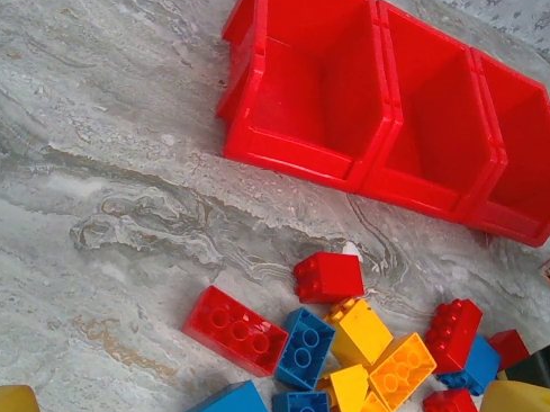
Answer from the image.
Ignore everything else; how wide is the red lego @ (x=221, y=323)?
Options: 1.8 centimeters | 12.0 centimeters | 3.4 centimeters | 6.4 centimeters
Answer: 3.4 centimeters
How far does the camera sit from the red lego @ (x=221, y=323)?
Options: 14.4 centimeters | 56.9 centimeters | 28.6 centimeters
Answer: 28.6 centimeters
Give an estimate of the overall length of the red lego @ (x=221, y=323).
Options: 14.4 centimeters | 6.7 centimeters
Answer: 6.7 centimeters
